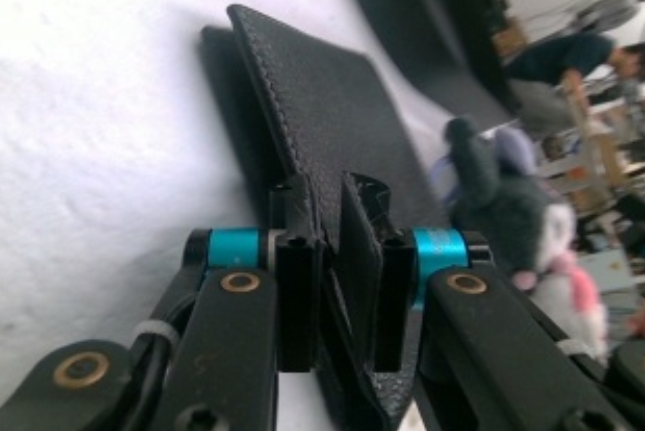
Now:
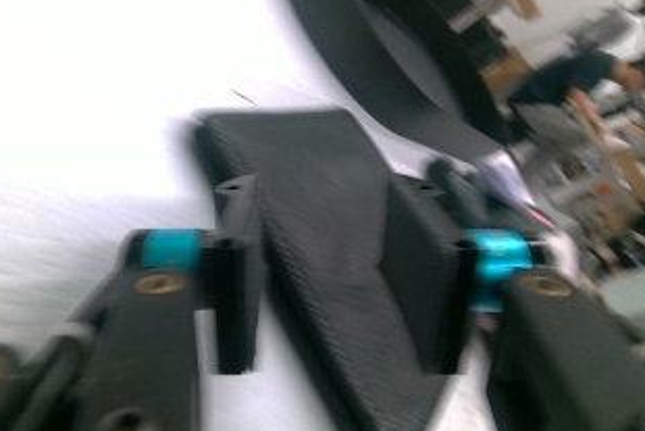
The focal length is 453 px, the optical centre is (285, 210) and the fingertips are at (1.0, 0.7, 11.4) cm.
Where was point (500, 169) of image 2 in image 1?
[513, 137]
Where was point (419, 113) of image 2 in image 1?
[442, 71]
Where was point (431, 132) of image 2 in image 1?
[450, 92]
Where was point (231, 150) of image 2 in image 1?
[264, 70]
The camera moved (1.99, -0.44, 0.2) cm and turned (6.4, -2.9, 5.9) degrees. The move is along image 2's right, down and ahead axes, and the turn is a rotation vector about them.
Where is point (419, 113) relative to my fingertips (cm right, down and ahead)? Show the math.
In image 1: (442, 71)
Lens distortion: small
Without the rotation = (442, 71) rotated by (-6.4, 2.9, -5.9) degrees = (451, 107)
Disparity in x = 451 - 419 = 32 px
Pixels from centre = 451 - 285 = 166 px
Depth = (focal length * move right - pixels from centre * move ahead) / disparity = (453 * 1.99 - 166 * 0.2) / 32 = (901.47 - 33.2) / 32 = 868.27 / 32 = 27.1 cm
Right of the camera = (x - centre x) * depth / focal length = (419 - 285) * 27.1 / 453 = 8.0 cm
Down from the camera = (y - centre y) * depth / focal length = (113 - 210) * 27.1 / 453 = -5.8 cm
From the fingertips = (right, down, depth) - fingertips = (8.0, -5.8, 27.1) - (1.0, 0.7, 11.4) = (7.0, -6.5, 15.7) cm
Is that point where the fingertips would close? no
